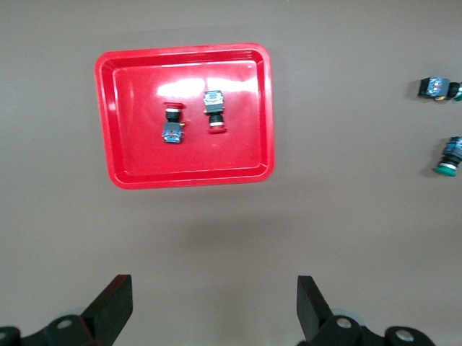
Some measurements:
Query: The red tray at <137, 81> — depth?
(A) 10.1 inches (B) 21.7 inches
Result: (B) 21.7 inches
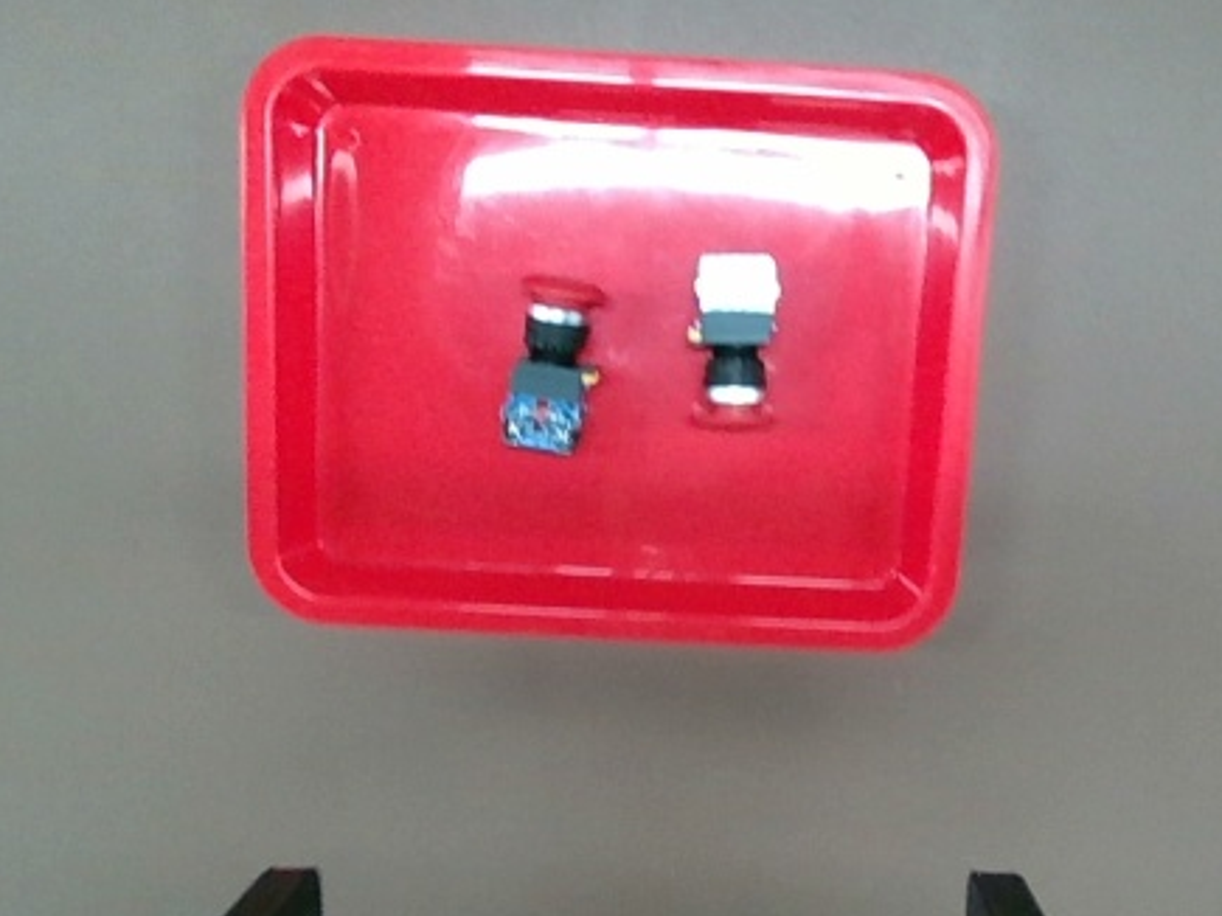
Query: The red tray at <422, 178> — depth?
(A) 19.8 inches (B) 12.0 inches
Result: (A) 19.8 inches
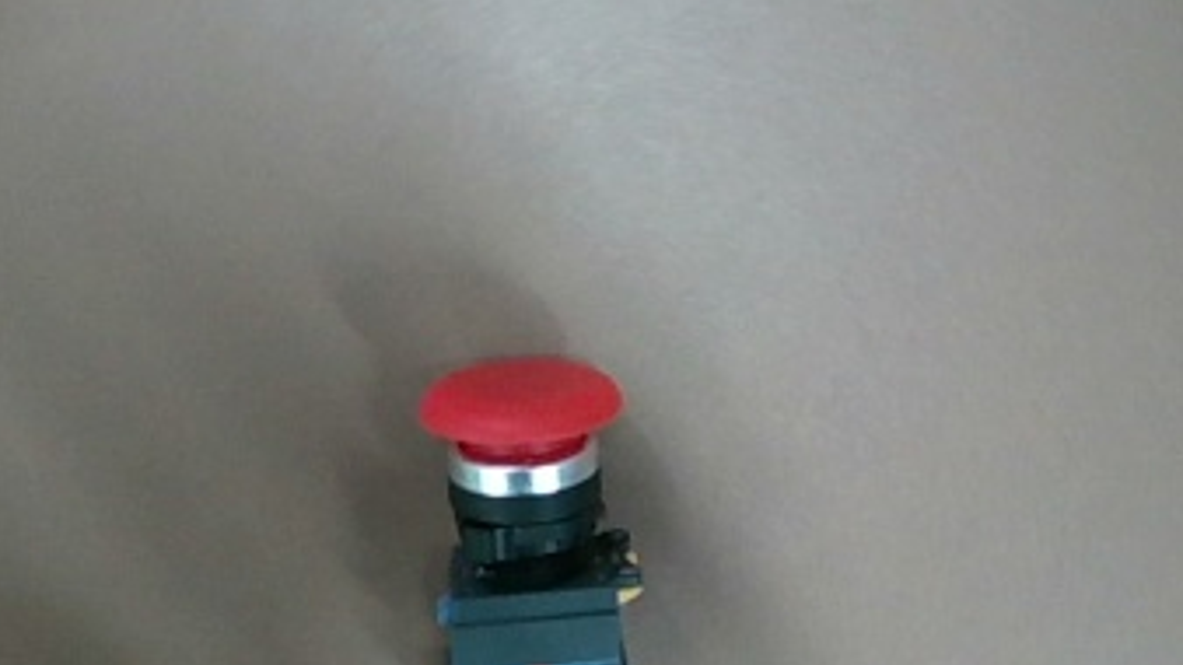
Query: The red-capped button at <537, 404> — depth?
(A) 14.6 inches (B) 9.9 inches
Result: (B) 9.9 inches
